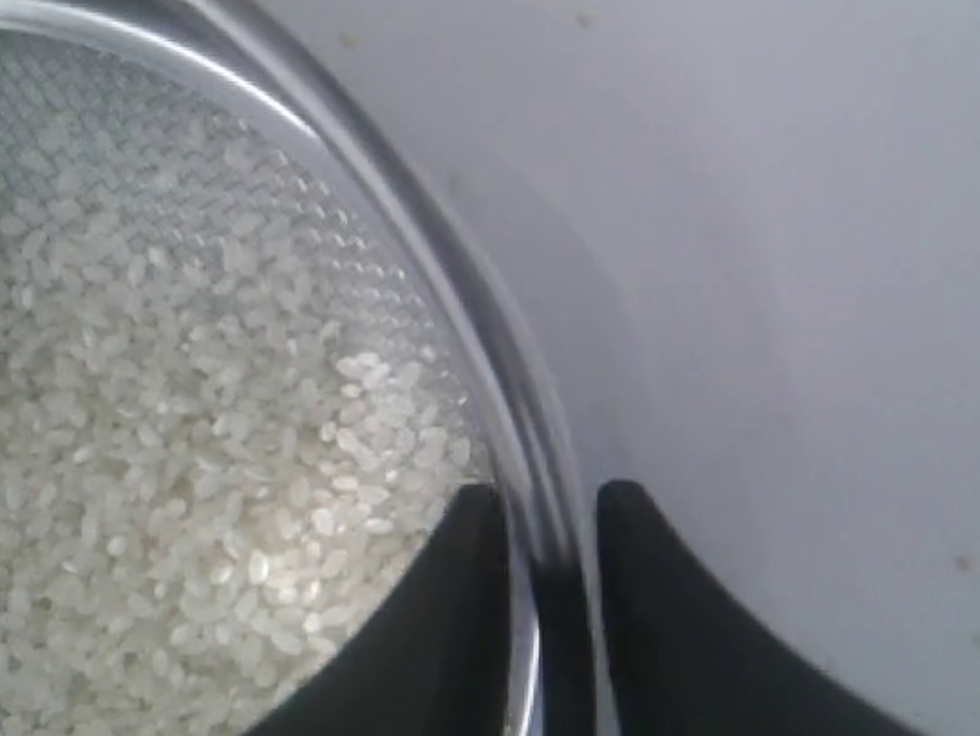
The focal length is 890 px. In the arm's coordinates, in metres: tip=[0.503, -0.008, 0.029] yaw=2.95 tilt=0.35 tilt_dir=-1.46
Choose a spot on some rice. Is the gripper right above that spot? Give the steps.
Rice: at (160, 433)
Spot straight below the gripper: (532, 596)
Offset right in the image: about -0.061 m
Offset up in the image: about 0.019 m
Image right, in the arm's axes = (cos(yaw), sin(yaw)) = (cos(2.95), sin(2.95)) = (-0.982, 0.190)
Image up, in the arm's axes = (-sin(yaw), cos(yaw)) = (-0.190, -0.982)
Move = offset right * image right + offset up * image up = -0.061 * (-0.982, 0.190) + 0.019 * (-0.190, -0.982) = (0.056, -0.030) m
New position = tip + move = (0.503, -0.008) + (0.056, -0.030) = (0.559, -0.038) m
Distance to move = sqrt(0.056^2 + (-0.030)^2) = 0.064 m
Lined up (within 0.02 m)? 0.064 >= 0.02, so no
